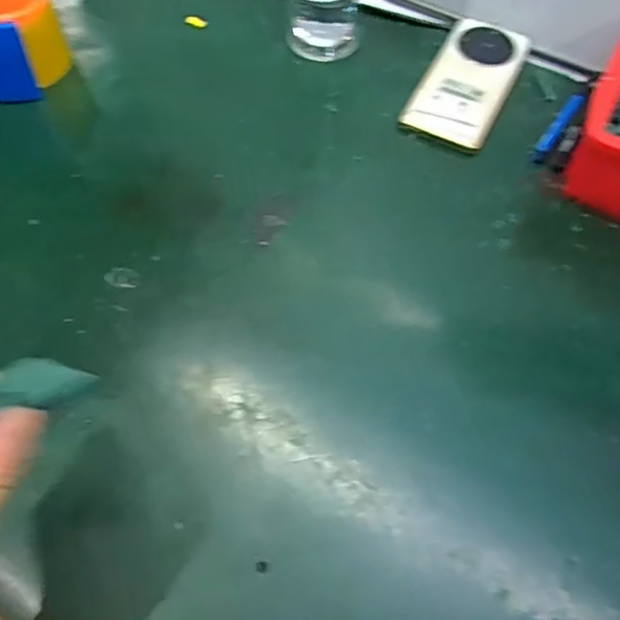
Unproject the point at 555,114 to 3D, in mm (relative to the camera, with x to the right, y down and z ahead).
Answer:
(224, -179, 498)

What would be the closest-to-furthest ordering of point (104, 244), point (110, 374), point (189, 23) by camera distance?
point (110, 374), point (104, 244), point (189, 23)

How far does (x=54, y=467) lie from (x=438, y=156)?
38.8 centimetres

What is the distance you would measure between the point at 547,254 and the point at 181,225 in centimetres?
29.3

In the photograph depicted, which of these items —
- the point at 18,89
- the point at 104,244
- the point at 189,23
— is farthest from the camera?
the point at 189,23

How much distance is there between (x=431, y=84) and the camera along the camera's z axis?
50.5cm

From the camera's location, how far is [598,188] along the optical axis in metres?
0.468

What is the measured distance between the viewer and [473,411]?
17.96 inches

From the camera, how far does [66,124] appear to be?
494 millimetres

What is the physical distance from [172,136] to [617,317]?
403 mm

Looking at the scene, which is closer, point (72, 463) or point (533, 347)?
point (72, 463)

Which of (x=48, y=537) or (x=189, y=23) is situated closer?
(x=48, y=537)

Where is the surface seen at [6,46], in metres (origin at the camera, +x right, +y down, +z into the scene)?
(-0.258, -0.224, 0.453)

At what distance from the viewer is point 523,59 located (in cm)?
52.4

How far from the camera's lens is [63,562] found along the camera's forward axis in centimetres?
32.0

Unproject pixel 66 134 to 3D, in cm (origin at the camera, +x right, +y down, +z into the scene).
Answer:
(-22.3, -16.0, 48.9)

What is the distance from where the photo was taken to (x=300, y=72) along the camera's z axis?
52.8 centimetres

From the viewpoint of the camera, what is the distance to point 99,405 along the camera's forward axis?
36.0 cm

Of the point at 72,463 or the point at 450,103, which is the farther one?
the point at 450,103

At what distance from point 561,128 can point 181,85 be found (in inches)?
14.08

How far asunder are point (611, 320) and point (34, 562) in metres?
0.418

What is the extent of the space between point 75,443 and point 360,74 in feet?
1.352

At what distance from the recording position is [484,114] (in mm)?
485
